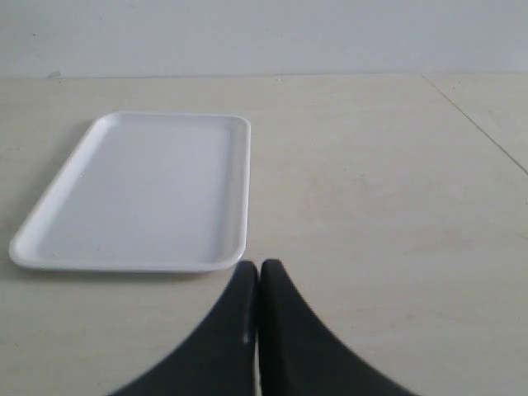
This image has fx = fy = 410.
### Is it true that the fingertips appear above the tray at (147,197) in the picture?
no

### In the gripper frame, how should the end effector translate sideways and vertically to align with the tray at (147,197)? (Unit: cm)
left by 11 cm and down by 9 cm

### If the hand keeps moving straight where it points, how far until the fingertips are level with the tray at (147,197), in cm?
approx. 28 cm

